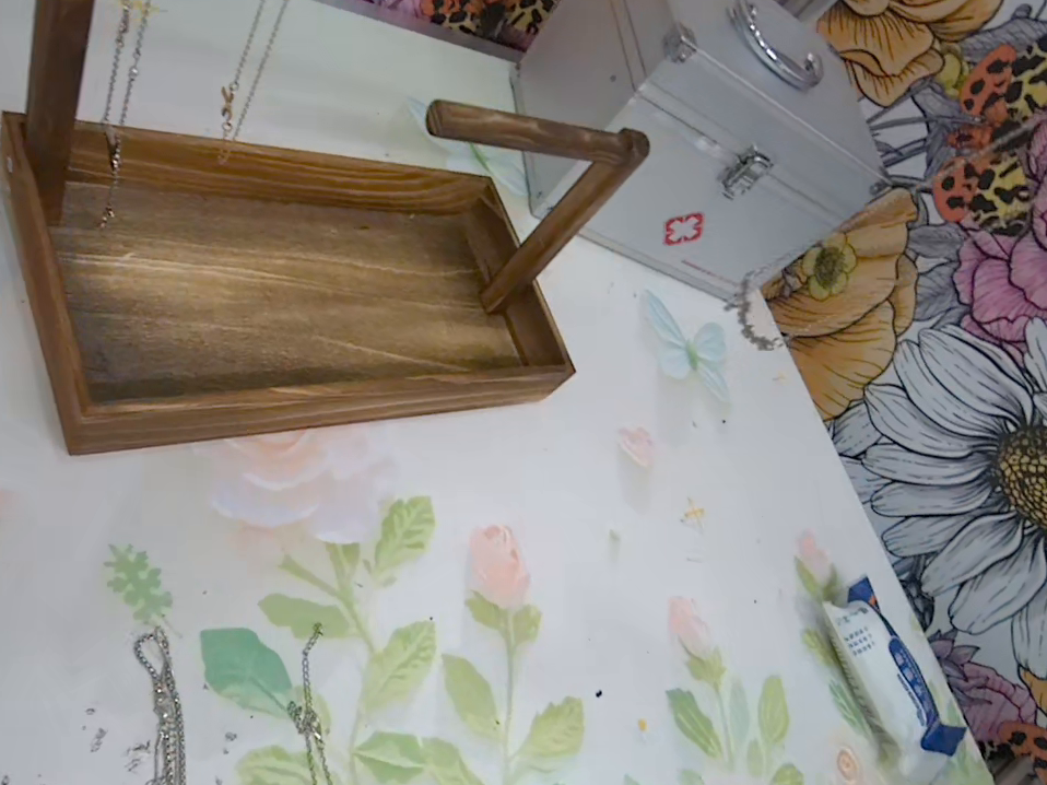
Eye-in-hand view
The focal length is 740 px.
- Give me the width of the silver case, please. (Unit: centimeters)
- about 29.0 cm
